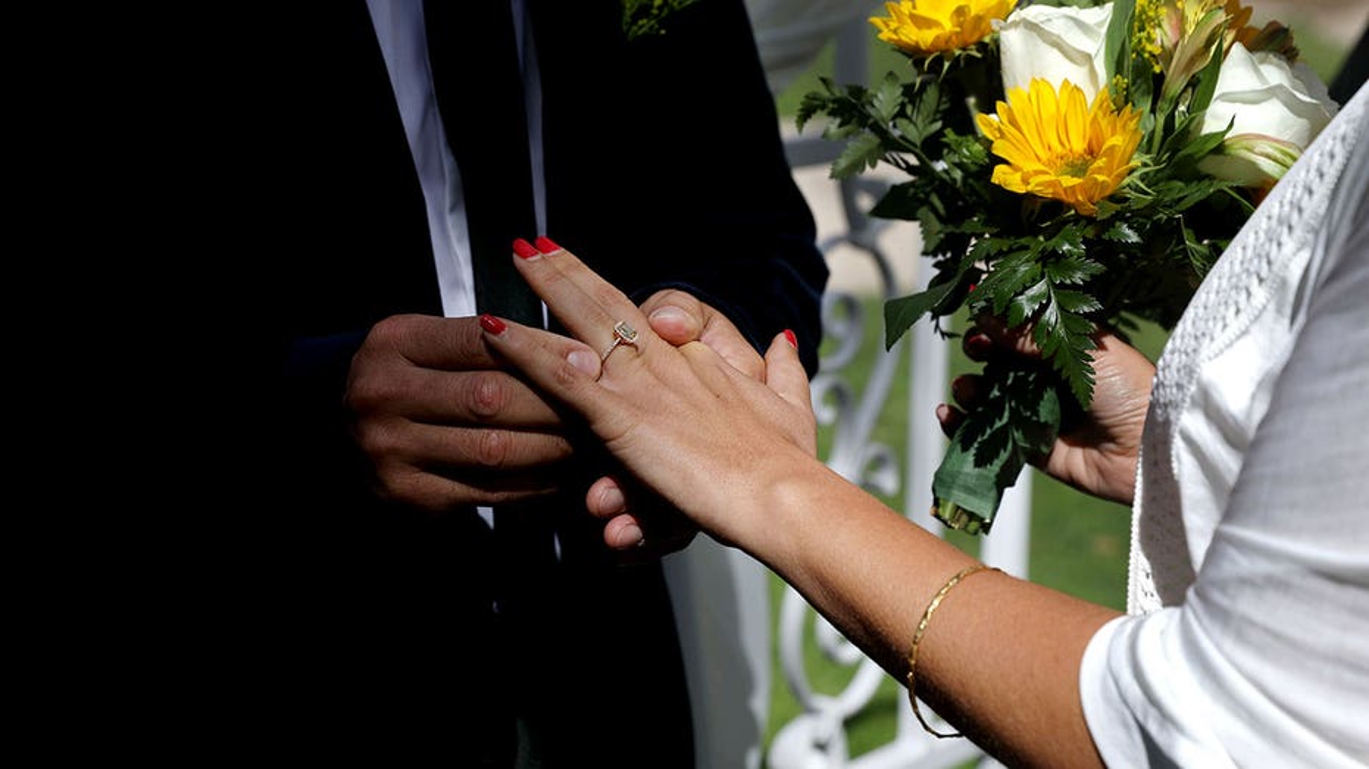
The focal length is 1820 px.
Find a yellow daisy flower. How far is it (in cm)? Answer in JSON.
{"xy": [1062, 144], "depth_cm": 86.3}
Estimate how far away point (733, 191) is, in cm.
109.2
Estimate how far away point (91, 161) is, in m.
0.869
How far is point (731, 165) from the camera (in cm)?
109.1
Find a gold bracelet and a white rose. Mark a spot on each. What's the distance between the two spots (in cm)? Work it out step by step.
Gold bracelet: at (919, 641), depth: about 79.0 cm
White rose: at (1263, 116), depth: about 86.4 cm
Gap in the image plane: about 29.5 cm
Depth gap = 86.4 - 79.0 = 7.4 cm
Distance = sqrt(gap in the image plane^2 + depth gap^2) = sqrt(29.5^2 + 7.4^2) = 30.4 cm
